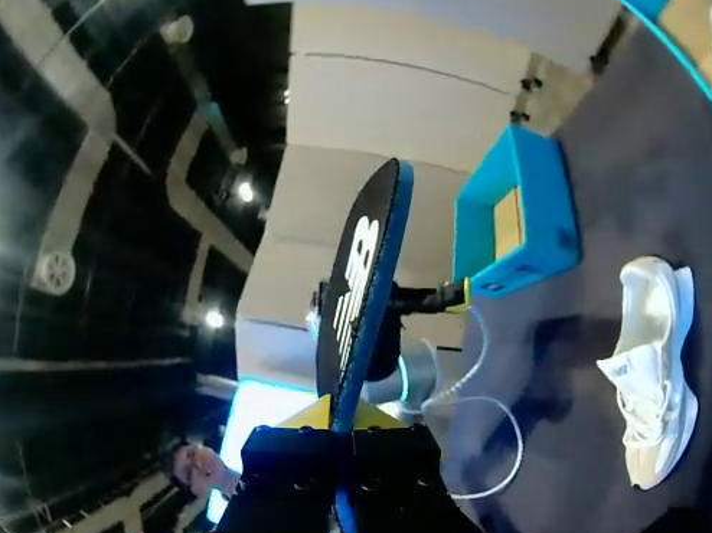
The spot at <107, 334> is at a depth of 308.7 centimetres.
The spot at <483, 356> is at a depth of 80.8 centimetres.
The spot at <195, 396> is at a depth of 462.5 centimetres.
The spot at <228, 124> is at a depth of 431.4 centimetres.
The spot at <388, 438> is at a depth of 7.8 centimetres.
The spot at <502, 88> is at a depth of 184.1 centimetres.
